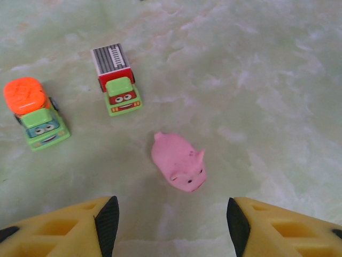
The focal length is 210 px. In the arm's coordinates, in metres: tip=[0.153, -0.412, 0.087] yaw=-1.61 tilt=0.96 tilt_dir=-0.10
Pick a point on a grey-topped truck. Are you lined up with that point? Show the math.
Grey-topped truck: at (116, 80)
Where the gripper would land if lowered vertically: (164, 208)
Error right in the image ~ -0.043 m
Error up in the image ~ 0.091 m
Image right, in the arm's axes = (cos(yaw), sin(yaw)) = (cos(-1.61), sin(-1.61)) = (-0.039, -0.999)
Image up, in the arm's axes = (-sin(yaw), cos(yaw)) = (0.999, -0.039)
Move = error right * image right + error up * image up = -0.043 * (-0.039, -0.999) + 0.091 * (0.999, -0.039) = (0.093, 0.039) m
New position = tip + move = (0.153, -0.412) + (0.093, 0.039) = (0.246, -0.373) m
Length of the move = sqrt(0.093**2 + 0.039**2) = 0.101 m
Lined up (within 0.02 m)? 0.101 >= 0.02, so no
